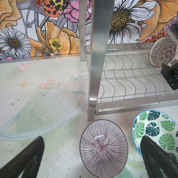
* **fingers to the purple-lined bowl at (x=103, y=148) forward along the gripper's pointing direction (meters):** 0.114
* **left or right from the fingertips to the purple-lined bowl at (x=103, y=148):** right
